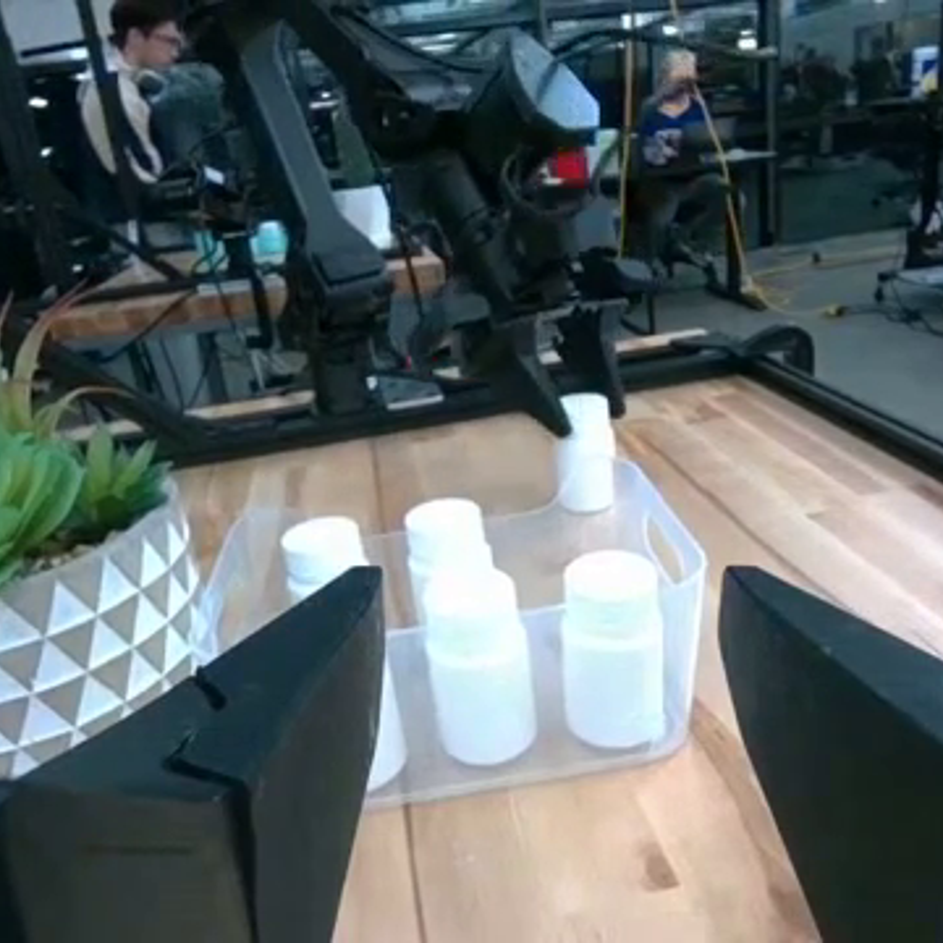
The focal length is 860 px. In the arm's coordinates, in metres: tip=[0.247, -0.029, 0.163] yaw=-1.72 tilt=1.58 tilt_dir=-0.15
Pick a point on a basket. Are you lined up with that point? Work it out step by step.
Basket: pixel (687, 567)
Spot straight below the gripper: below the image
Offset right in the image ≈ 0.051 m
Offset up in the image ≈ 0.208 m
Image right, in the arm's axes = (cos(yaw), sin(yaw)) = (cos(-1.72), sin(-1.72)) = (-0.149, -0.989)
Image up, in the arm's axes = (-sin(yaw), cos(yaw)) = (0.989, -0.149)
Move = offset right × image right + offset up × image up = 0.051 × (-0.149, -0.989) + 0.208 × (0.989, -0.149) = (0.198, -0.081) m
Goal = tip + move = (0.247, -0.029) + (0.198, -0.081) = (0.445, -0.110) m
Length of the move = √(0.198² + (-0.081)²) = 0.214 m
Lined up (within 0.02 m)? 0.214 ≥ 0.02, so no
